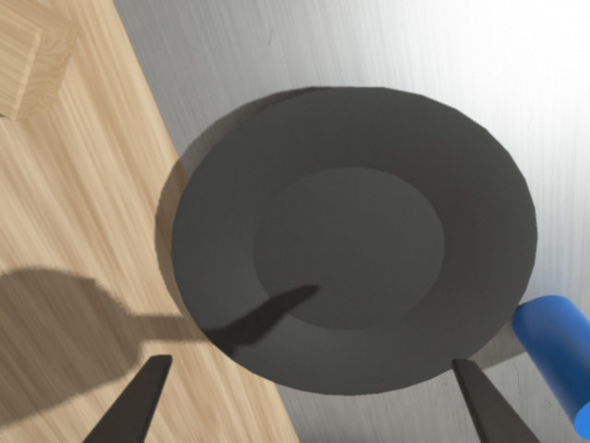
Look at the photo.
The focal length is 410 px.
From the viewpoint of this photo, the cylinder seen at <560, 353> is 18.4 cm away.
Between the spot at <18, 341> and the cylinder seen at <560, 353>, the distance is 29.2 cm.
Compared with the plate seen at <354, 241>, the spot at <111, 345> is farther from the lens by 4.5 cm.
